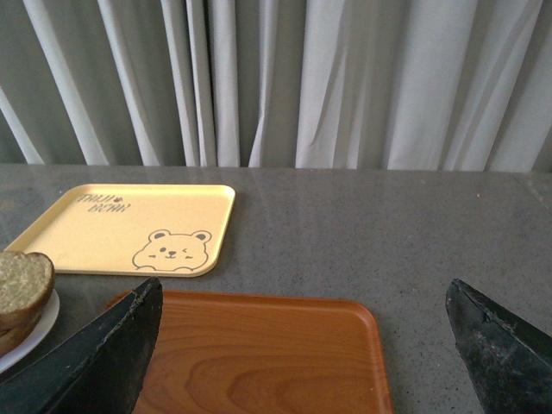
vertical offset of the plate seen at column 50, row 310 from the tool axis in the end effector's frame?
Down: 20.9 cm
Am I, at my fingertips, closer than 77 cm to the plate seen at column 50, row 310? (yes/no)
Yes
